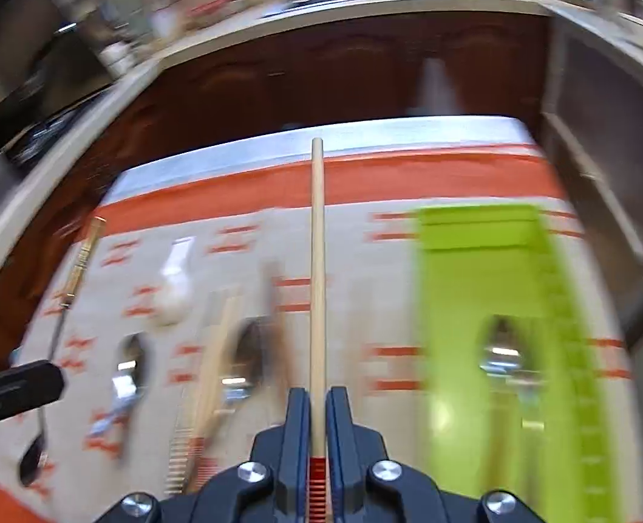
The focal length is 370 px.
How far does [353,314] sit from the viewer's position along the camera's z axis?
11.99 inches

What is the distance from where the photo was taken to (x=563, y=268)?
9.20 inches

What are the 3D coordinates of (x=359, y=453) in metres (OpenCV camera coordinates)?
(0.010, 0.048, 0.084)

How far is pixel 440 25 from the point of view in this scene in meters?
0.783

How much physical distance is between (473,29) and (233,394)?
0.989 meters

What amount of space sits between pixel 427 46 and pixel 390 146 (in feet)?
1.937

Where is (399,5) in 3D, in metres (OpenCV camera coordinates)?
(0.192, -0.643, 0.751)

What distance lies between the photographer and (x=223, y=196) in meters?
0.464

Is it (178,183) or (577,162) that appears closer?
(178,183)

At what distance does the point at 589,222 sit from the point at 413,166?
0.620 metres

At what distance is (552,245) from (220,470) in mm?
308

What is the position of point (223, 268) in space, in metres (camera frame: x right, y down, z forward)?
(-0.101, 0.006, 0.376)

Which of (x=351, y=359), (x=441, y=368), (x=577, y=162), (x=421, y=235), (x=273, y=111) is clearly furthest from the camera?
(x=273, y=111)

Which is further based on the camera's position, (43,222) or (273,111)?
(273,111)

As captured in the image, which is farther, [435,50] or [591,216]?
[435,50]

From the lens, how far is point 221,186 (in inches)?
18.96

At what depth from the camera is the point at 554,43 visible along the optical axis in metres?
0.708

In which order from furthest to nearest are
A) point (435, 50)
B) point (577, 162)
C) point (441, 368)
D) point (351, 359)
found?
point (435, 50) > point (577, 162) > point (351, 359) > point (441, 368)

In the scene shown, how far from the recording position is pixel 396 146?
46.1cm

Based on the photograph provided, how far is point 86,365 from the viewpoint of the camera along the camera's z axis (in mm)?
331

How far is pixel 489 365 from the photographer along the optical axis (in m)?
0.244

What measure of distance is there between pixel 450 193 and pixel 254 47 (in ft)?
2.532

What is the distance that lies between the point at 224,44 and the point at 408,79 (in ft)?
1.652
